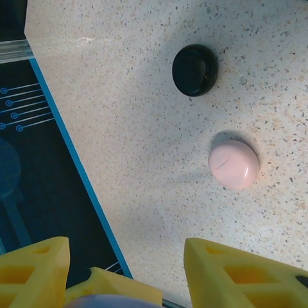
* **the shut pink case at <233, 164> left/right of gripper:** Right.
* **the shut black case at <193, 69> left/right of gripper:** Right.
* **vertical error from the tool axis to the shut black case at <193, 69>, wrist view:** 4.1 cm up.
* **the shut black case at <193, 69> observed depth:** 23.5 cm.
